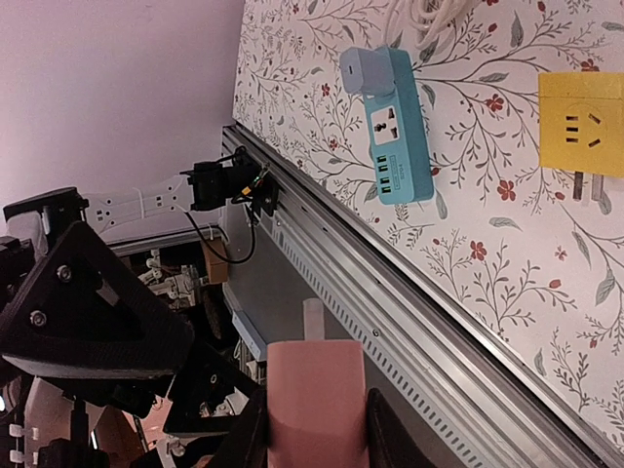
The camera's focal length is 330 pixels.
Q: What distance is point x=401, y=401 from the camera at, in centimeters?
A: Estimated at 39.8 centimeters.
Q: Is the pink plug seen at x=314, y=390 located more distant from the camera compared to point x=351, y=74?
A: No.
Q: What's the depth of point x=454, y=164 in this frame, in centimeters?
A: 28.4 centimeters.
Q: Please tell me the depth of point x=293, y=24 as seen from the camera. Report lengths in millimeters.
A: It's 455 millimeters away.
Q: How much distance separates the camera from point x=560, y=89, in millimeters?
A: The depth is 144 millimeters.
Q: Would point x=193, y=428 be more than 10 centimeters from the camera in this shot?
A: Yes.
